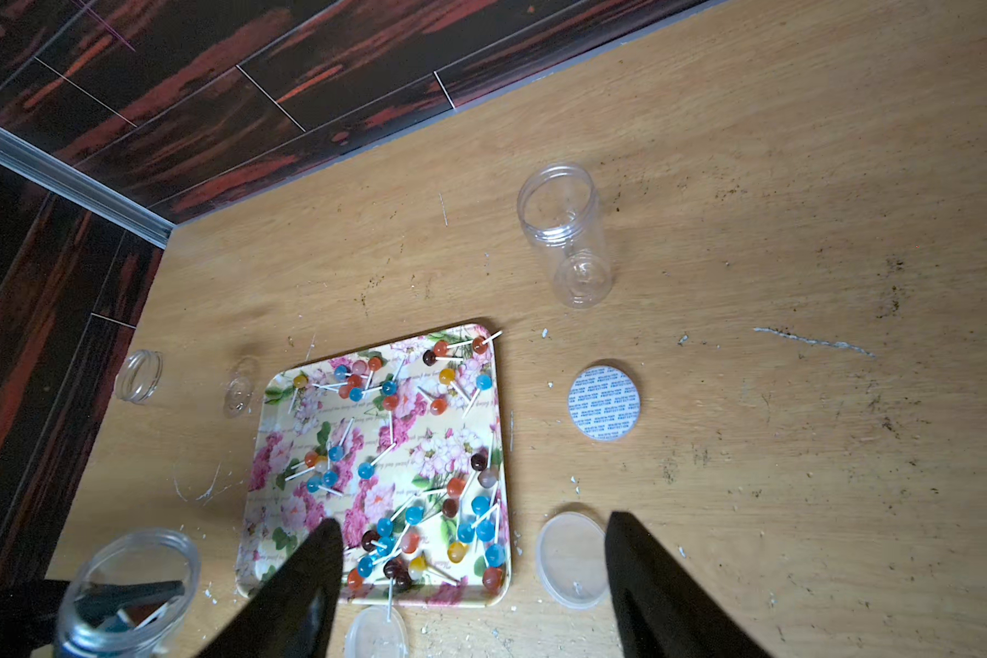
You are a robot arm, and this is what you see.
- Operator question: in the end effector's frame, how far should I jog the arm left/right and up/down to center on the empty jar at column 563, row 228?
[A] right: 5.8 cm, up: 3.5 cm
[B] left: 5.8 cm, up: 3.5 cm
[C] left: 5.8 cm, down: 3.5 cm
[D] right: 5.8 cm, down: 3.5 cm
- [A]
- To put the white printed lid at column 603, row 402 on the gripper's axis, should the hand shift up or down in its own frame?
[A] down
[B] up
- [A]
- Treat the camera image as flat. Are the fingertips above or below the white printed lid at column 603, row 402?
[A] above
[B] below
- [B]
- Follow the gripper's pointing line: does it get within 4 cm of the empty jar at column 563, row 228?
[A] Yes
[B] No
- [B]
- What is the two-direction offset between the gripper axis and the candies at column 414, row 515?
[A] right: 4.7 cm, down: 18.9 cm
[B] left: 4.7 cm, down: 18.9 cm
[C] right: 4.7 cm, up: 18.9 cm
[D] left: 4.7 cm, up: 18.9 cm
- [B]
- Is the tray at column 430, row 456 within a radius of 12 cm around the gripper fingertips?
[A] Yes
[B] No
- [B]
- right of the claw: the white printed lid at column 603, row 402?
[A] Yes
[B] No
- [A]
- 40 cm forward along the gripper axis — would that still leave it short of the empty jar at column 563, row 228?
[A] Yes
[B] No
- [B]
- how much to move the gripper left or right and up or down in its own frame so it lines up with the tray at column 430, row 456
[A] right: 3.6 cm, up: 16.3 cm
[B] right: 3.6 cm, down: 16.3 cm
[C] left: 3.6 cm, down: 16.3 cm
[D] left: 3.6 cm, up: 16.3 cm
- [C]
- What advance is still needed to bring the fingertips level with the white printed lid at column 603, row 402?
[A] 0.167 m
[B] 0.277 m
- [A]
